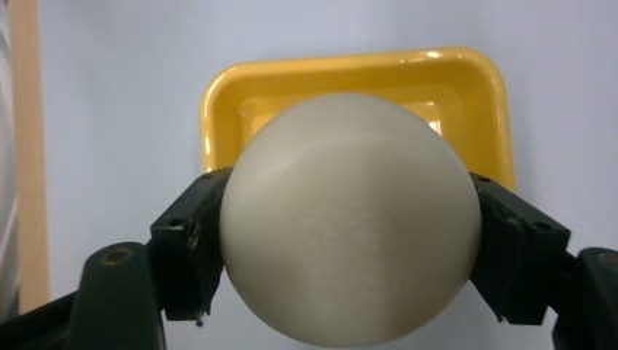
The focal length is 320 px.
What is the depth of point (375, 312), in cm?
7.1
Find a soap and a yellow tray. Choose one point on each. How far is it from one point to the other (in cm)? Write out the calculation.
Soap: pixel (350, 212), depth ≈ 6.6 cm
Yellow tray: pixel (443, 82), depth ≈ 14.6 cm
Difference across the image ≈ 7.4 cm
Depth difference = 14.6 − 6.6 = 8.0 cm
Straight-line distance = √(difference across the image² + depth difference²) = √(7.4² + 8.0²) = 10.9 cm
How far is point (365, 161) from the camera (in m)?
0.064
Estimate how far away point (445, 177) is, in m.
0.068
